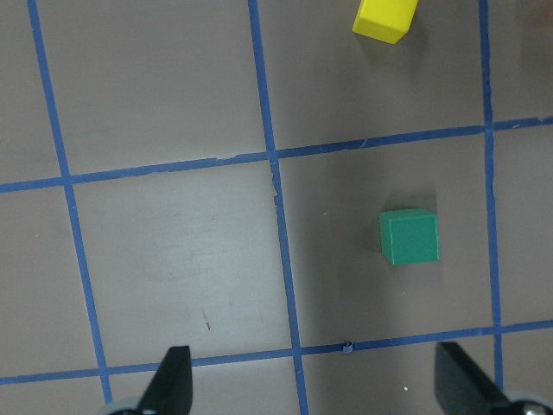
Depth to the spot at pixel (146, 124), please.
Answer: 45.1 centimeters
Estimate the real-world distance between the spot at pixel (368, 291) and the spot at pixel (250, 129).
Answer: 23.5 centimeters
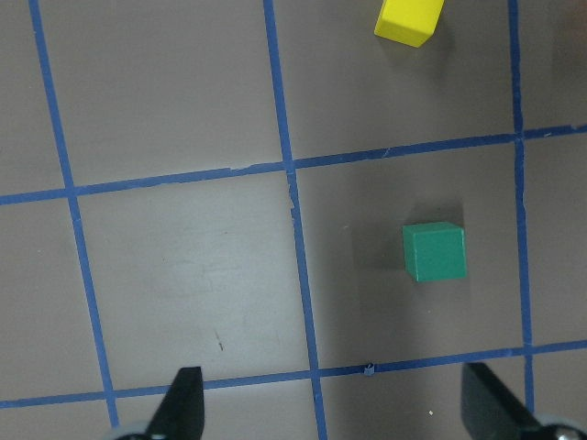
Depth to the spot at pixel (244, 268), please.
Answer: 47.1 centimeters
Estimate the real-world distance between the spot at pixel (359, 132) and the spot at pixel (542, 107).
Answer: 19.0 centimeters
